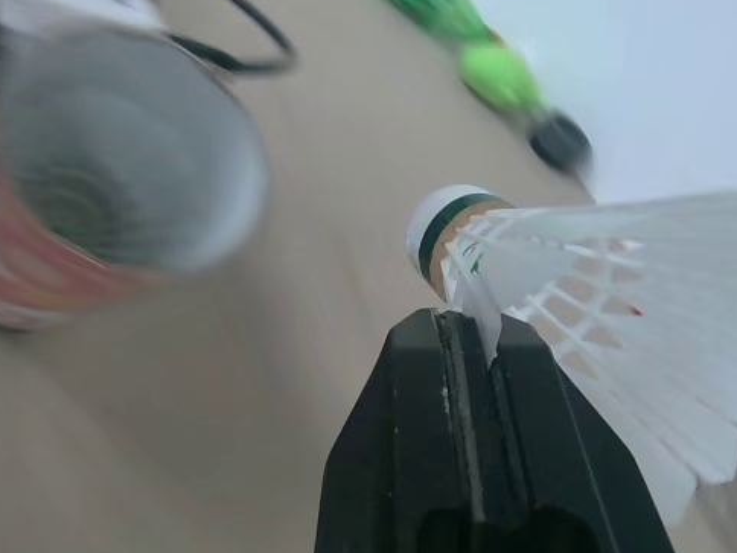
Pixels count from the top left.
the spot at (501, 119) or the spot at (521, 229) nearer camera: The spot at (521, 229).
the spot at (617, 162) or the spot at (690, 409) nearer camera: The spot at (690, 409).
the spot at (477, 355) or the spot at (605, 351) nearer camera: The spot at (477, 355).
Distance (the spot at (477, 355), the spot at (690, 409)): 7 cm.
